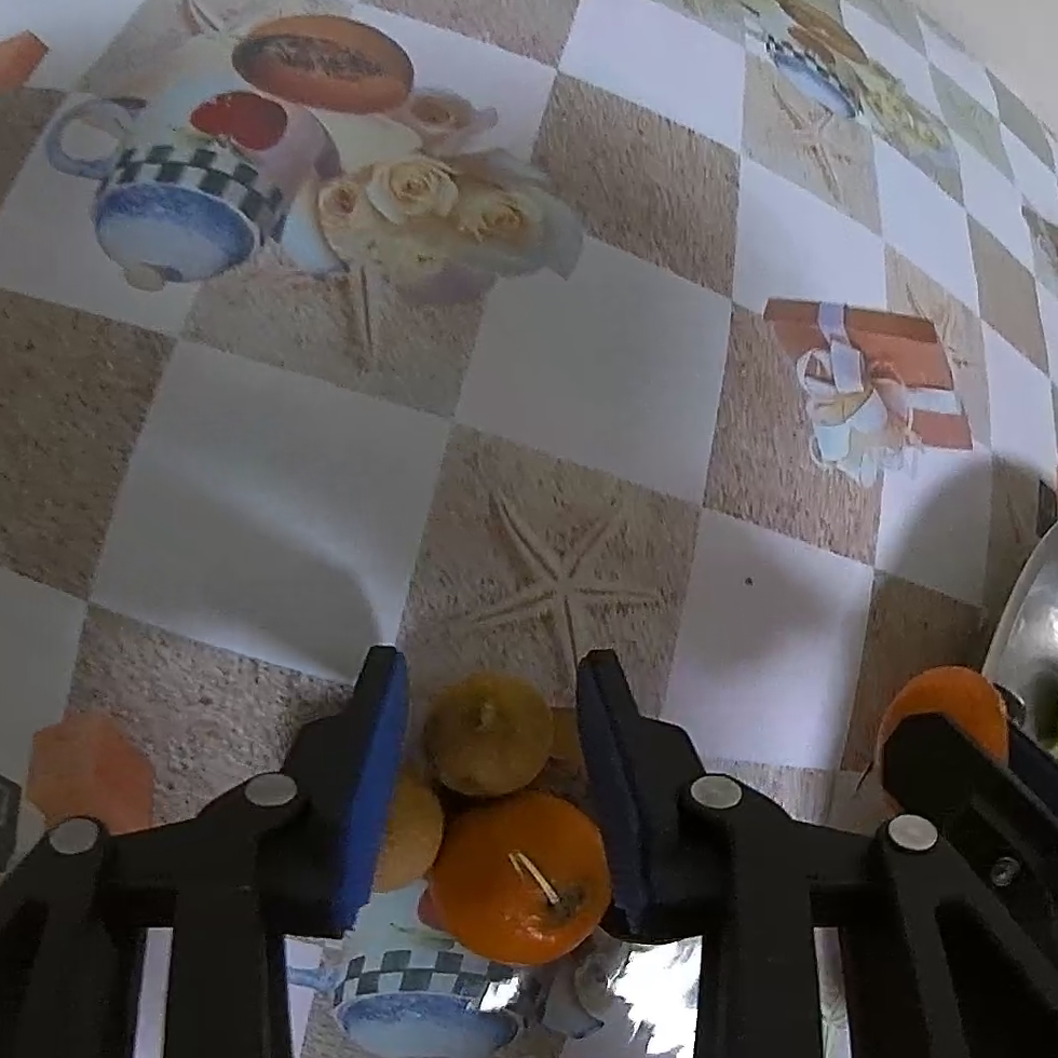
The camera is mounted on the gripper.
<question>What is the distance between the camera and the stem? A rough figure will do. Tell me briefly.</question>
<answer>Roughly 10 cm.</answer>
<question>Give me the width of the brown round fruit, please. A rough figure will do. Tell me briefly.</question>
<answer>About 3 cm.</answer>
<question>Looking at this photo, what's the depth of the brown round fruit? A rough figure will do. Tell me briefly.</question>
<answer>Depth: 12 cm.</answer>
